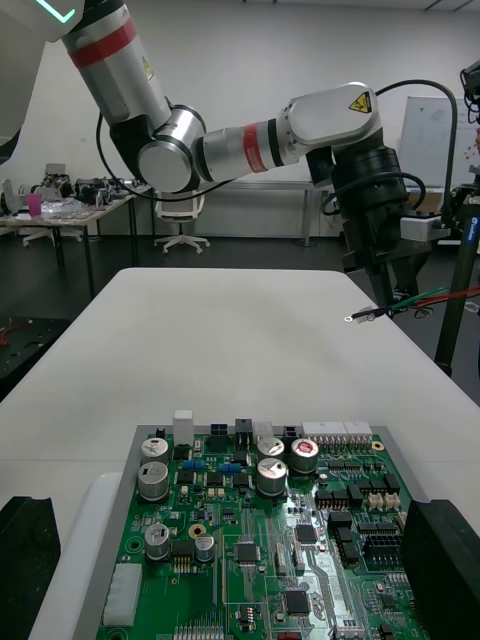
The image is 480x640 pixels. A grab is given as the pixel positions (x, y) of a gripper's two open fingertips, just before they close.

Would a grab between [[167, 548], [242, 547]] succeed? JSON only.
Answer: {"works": false, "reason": "finger_hits_object"}

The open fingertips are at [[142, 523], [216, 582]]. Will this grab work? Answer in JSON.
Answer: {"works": true}

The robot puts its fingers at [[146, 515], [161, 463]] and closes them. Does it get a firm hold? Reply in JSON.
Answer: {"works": false, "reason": "blocked"}

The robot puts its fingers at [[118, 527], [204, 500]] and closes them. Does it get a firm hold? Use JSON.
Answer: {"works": false, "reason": "misses"}

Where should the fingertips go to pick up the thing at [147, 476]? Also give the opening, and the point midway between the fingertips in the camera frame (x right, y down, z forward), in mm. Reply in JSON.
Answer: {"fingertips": [[119, 493], [187, 481]], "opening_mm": 40, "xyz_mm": [-48, 101, 236]}

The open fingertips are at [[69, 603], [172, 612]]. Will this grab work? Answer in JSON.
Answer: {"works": true}

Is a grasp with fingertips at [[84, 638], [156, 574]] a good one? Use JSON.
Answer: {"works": false, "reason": "slips"}

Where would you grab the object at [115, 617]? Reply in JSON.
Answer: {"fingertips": [[85, 595], [162, 598]]}

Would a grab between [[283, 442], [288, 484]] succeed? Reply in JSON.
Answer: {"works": false, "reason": "blocked"}

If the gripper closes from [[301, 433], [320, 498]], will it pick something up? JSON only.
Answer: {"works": true}

